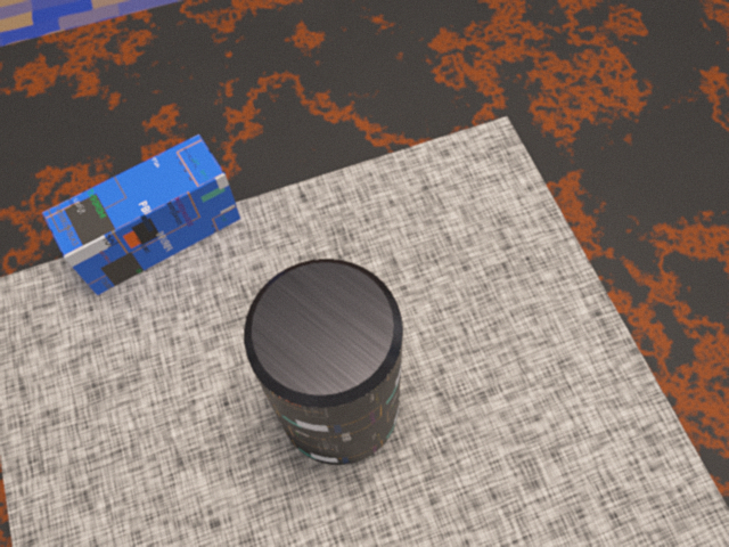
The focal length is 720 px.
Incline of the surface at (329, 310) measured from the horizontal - 0°
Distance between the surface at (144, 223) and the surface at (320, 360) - 17.2 cm
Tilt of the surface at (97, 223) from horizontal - 0°
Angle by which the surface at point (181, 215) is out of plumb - 0°
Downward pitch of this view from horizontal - 64°
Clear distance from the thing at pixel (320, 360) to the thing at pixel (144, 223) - 10.4 cm
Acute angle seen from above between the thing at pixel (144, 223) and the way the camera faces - 61°
